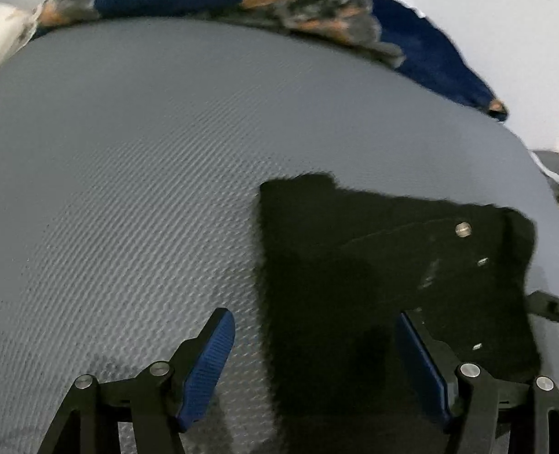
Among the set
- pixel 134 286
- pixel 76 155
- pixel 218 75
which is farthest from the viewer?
pixel 218 75

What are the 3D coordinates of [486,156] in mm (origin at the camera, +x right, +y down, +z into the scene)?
(346, -126, 374)

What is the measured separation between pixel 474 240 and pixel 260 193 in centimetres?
15.9

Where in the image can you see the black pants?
(381,286)

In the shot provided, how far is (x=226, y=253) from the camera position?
0.574 feet

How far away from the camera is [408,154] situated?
29.2 centimetres

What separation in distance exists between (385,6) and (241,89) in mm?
313

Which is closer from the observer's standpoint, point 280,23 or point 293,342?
point 293,342

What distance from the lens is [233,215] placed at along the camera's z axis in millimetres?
190

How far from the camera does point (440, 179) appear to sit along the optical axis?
0.286 metres

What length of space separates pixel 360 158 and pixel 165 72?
0.757 ft

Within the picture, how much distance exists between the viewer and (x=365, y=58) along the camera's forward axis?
412mm

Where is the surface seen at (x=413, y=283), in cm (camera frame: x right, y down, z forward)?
(7.9, 3.3, 15.1)

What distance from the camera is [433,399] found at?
0.199 feet

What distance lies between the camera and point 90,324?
131 mm

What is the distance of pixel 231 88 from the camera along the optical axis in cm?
26.7

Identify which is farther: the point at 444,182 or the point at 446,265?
the point at 444,182

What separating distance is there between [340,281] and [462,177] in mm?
274

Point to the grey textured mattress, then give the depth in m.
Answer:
[107, 203], 0.170 m
